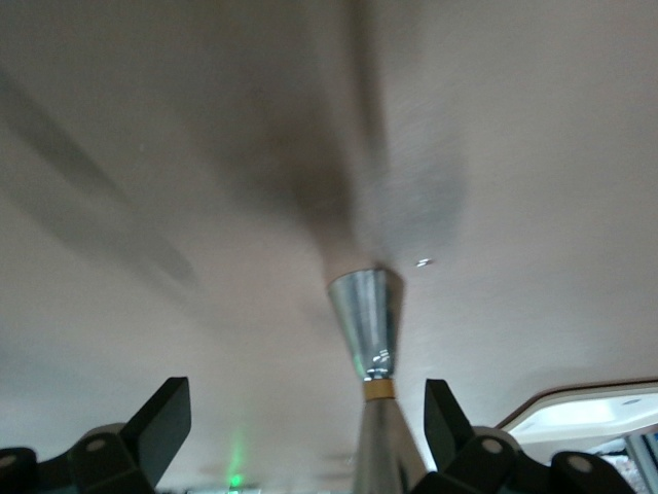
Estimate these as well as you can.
> Tell me the distance between the camera and the spot at (26,153). A rough figure will do.
12 centimeters
> Which of the spot at (457,29) and the spot at (118,139) is at the front, depth-wise?
The spot at (457,29)
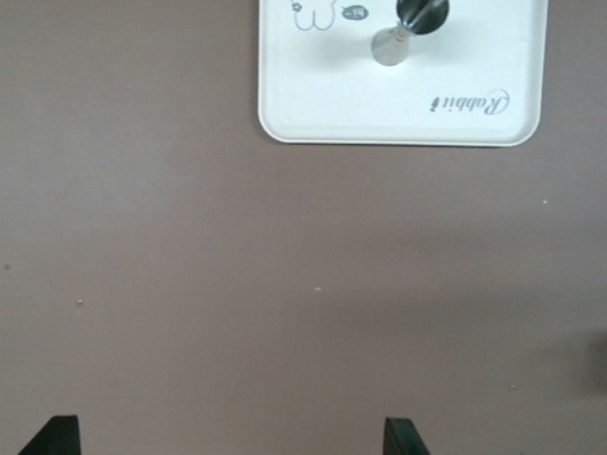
> Tell me the distance between the camera and the spot at (309,152). A rough figure will do.
58 centimeters
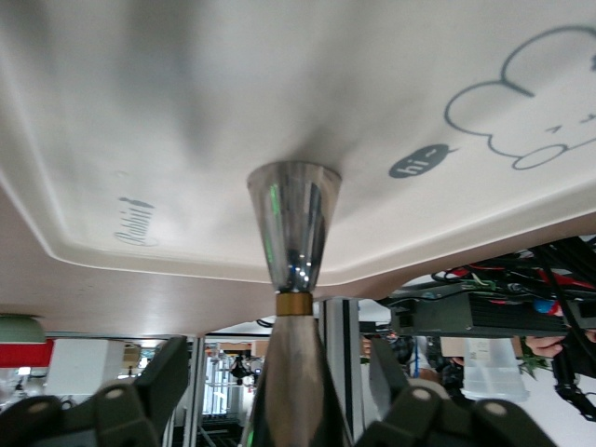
> Tell me the distance between the camera and the spot at (332,279). A rough figure will do.
32 centimeters
